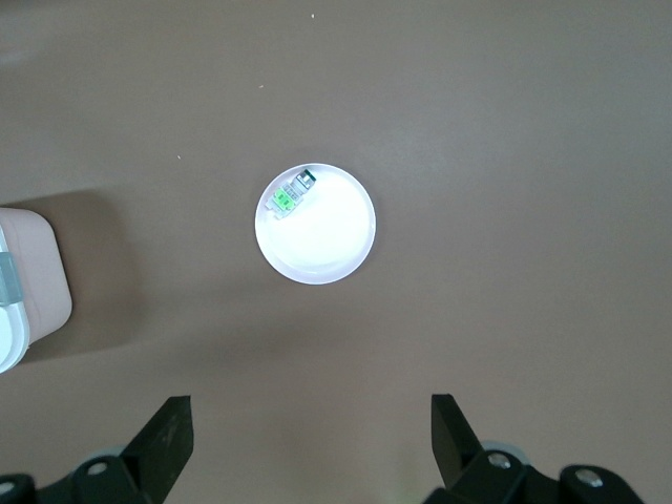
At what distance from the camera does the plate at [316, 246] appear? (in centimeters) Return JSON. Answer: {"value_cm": 64.1}
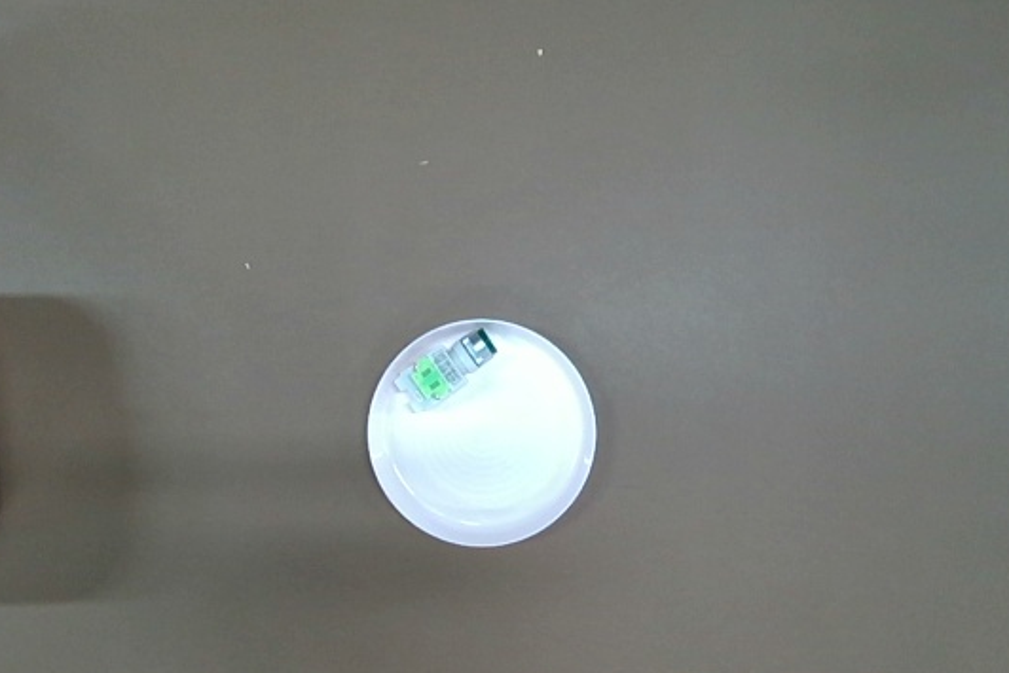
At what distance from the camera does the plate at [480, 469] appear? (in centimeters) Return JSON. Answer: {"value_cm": 61.2}
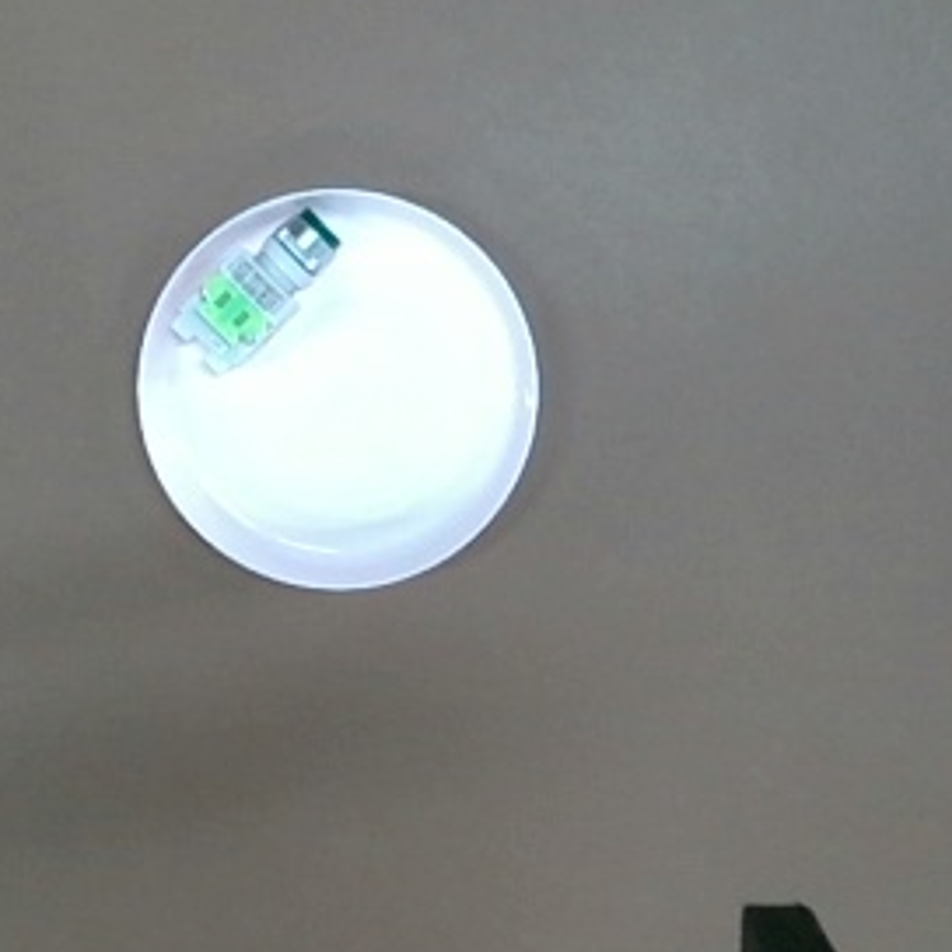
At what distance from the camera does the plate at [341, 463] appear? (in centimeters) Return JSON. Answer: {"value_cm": 64.2}
